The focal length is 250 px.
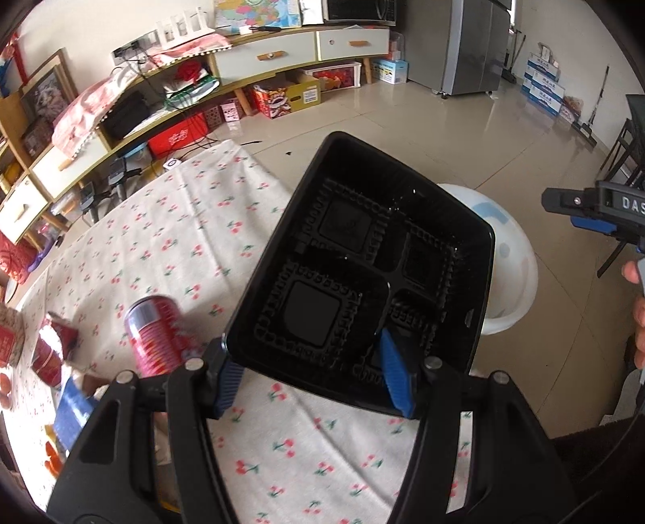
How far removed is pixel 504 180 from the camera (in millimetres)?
709

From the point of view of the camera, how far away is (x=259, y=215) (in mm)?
250

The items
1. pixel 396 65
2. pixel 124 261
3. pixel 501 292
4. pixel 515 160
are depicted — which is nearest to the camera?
pixel 124 261

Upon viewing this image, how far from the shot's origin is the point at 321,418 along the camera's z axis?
143 mm

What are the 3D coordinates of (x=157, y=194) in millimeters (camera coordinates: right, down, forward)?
(-208, -80, 281)

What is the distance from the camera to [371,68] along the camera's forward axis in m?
1.191

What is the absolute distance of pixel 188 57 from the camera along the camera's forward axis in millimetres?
631

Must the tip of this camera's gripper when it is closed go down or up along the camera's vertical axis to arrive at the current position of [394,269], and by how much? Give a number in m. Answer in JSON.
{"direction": "up", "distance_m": 0.028}

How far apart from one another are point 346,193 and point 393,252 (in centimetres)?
3.5

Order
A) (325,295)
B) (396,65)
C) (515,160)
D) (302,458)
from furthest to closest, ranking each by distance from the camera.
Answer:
(396,65), (515,160), (302,458), (325,295)

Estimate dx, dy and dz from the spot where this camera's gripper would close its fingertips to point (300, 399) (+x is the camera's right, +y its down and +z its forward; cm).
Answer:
(-0.8, 6.7, 2.1)

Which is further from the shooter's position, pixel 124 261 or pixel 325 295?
pixel 124 261

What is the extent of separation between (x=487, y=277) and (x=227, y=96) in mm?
1217

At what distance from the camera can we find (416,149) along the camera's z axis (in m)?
0.807

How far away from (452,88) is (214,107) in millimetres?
1281

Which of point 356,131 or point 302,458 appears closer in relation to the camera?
point 302,458

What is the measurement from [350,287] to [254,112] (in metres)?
1.194

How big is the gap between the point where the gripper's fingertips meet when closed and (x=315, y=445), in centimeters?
9.5

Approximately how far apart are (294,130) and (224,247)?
2.780 feet

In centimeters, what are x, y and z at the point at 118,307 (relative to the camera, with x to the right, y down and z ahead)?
(-20.3, 5.7, 19.8)

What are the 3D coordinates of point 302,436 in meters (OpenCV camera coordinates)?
(-0.006, 0.125, 0.136)

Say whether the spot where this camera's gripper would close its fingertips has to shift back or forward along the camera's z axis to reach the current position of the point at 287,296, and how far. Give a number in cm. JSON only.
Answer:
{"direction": "back", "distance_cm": 3.8}

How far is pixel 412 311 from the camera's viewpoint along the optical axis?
0.110 m

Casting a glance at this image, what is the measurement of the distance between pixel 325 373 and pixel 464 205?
11.3cm

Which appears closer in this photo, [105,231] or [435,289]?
[435,289]

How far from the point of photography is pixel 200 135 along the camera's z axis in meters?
0.960

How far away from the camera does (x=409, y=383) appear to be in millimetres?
68
